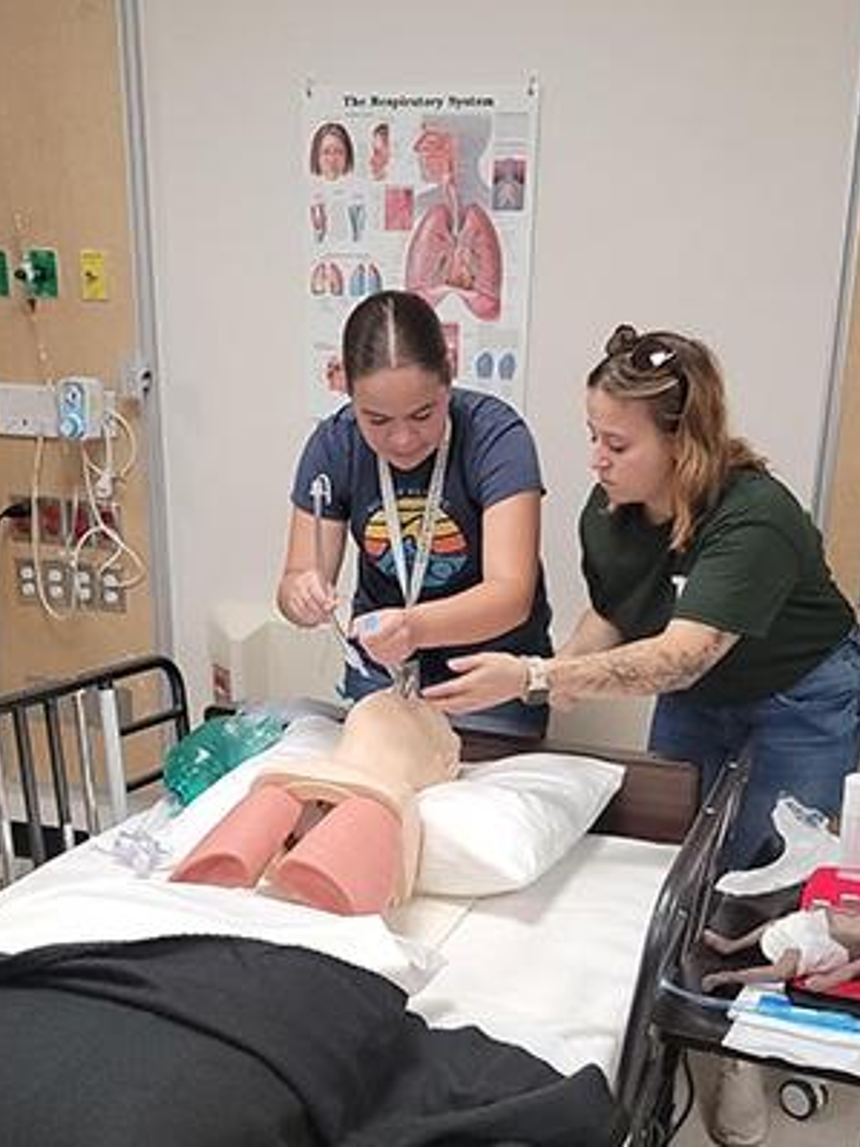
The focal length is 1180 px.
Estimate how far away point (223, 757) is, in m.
1.93
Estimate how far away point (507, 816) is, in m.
1.62
